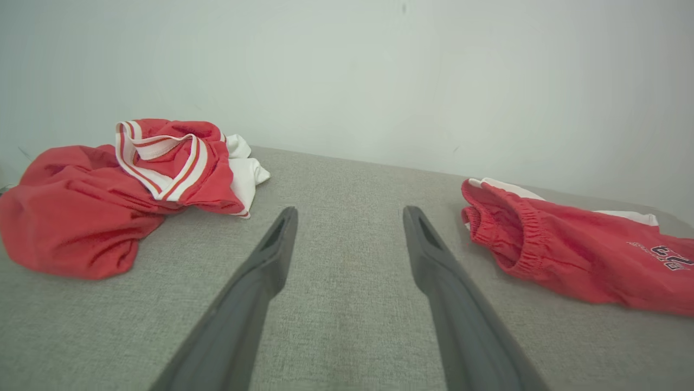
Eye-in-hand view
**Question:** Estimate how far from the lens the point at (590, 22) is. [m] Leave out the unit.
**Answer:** 0.474

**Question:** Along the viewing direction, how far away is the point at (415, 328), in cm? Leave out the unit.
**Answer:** 19.7

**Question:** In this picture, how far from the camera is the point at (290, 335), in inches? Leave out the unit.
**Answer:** 7.2

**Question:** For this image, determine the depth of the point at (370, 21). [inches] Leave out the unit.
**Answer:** 19.1

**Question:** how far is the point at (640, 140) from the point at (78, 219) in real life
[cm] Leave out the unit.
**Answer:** 99.7

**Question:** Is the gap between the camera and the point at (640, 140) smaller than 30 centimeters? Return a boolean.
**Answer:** False

